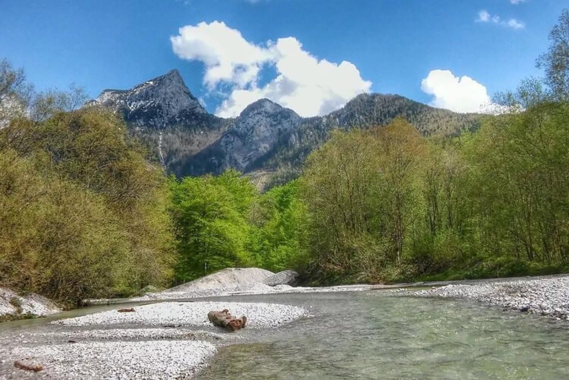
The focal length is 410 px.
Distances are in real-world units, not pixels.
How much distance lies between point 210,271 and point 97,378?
163 feet

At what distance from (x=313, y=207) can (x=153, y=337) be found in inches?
1391

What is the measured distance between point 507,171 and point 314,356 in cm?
3028

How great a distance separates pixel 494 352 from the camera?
470 inches

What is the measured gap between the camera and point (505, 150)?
119 ft

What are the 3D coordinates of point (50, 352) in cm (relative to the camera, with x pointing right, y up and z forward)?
(-787, -546, 1395)

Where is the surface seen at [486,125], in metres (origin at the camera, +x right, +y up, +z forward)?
(19.17, 6.14, 39.25)

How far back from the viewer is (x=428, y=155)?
47312 mm

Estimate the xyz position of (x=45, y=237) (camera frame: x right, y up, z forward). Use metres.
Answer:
(-17.69, -3.51, 30.69)

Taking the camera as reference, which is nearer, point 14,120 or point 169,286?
point 14,120

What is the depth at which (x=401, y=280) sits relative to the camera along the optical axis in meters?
42.3

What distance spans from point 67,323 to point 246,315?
969 centimetres

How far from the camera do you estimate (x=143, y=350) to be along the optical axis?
13.9 metres

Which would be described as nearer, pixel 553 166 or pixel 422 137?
pixel 553 166

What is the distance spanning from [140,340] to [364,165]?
37.8 m

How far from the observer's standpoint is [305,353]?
13.4m

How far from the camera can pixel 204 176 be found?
74.4 meters

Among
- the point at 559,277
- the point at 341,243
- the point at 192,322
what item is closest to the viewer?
the point at 192,322

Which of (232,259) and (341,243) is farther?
(232,259)

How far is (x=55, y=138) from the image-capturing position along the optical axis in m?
40.2

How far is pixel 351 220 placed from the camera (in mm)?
50000

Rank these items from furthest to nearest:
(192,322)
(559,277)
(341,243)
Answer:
(341,243), (559,277), (192,322)

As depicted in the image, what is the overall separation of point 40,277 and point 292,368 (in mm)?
25326
